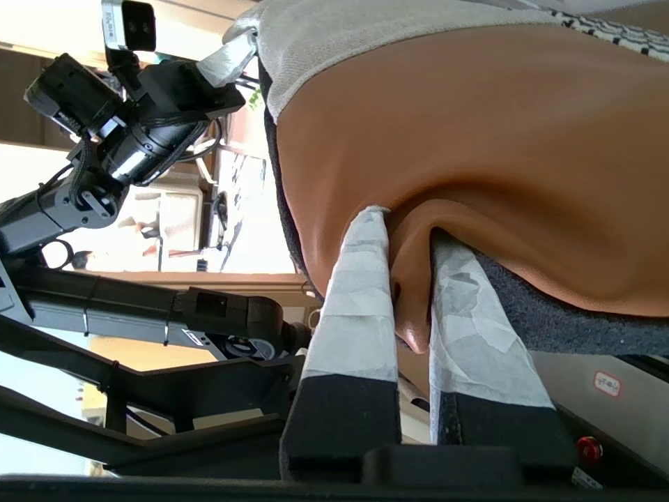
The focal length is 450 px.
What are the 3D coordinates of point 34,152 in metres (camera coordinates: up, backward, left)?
(0.972, -4.572, 2.944)

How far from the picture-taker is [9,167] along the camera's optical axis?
14.493 ft

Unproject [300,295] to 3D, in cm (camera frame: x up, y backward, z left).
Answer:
(-16.1, -162.6, 11.7)

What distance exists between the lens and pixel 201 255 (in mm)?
4572

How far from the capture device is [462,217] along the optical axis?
118mm

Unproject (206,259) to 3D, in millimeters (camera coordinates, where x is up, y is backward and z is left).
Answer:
(-79, -4584, 1270)

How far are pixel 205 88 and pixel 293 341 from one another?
364 millimetres

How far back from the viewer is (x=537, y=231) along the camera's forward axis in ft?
0.402

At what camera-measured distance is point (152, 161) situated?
0.489 metres

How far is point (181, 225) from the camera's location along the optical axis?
4574 millimetres

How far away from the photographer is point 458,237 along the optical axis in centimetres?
12.0

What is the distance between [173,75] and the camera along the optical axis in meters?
0.430

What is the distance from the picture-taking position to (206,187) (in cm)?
485.7
